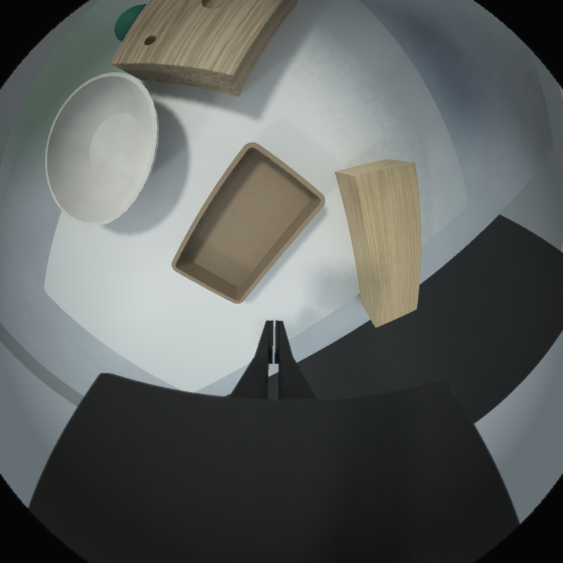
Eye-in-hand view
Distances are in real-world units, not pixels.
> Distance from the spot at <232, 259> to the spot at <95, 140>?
179 mm
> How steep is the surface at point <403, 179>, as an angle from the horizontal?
0 degrees
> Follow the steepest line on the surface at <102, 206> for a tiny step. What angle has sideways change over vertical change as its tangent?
33 degrees
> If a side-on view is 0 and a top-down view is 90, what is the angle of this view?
57 degrees
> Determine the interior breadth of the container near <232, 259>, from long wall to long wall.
64 mm
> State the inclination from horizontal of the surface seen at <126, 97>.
50 degrees
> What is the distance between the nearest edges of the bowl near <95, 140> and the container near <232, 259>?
45 mm
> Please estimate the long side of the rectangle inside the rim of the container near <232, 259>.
111 mm
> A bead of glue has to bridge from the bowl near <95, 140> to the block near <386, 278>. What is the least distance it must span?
131 mm
